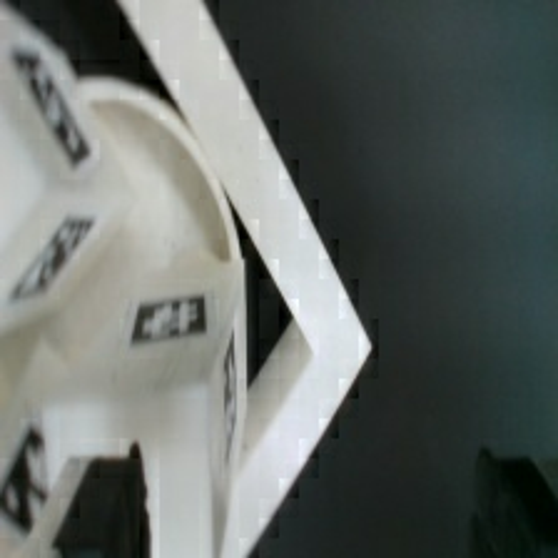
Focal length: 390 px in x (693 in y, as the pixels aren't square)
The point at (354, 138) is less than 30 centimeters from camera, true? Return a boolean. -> true
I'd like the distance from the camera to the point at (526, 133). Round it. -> 21 centimeters
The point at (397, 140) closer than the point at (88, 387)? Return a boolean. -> false
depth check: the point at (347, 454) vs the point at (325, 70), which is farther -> the point at (347, 454)
